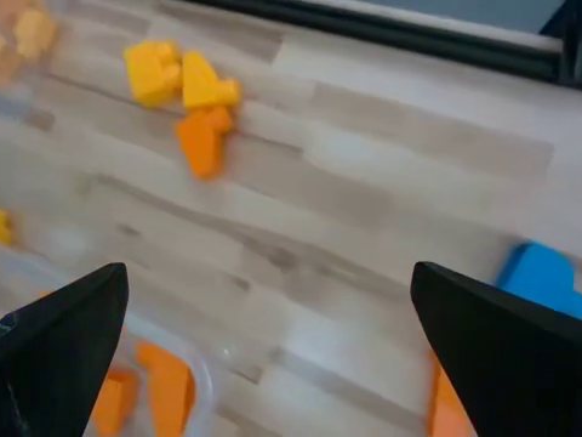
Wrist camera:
Would a coin placed midway between the blue block at pixel column 536, row 278 and the orange block at pixel column 204, row 126 be on the left of the orange block at pixel column 204, row 126 in the photo?
no
Turn this picture upside down. Is the orange block at pixel column 204, row 126 then on the right or left of the blue block at pixel column 536, row 278?
right
